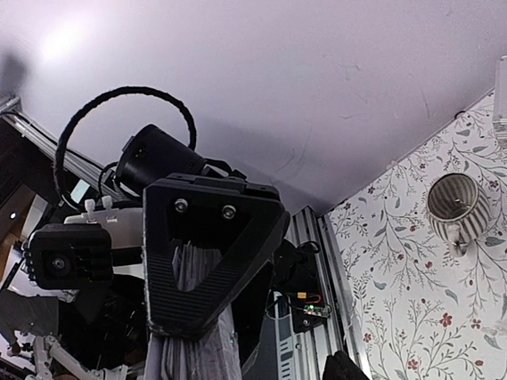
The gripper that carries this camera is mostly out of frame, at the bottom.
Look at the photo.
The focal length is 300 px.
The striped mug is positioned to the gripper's right.
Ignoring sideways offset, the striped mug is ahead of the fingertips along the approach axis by 0.293 m.
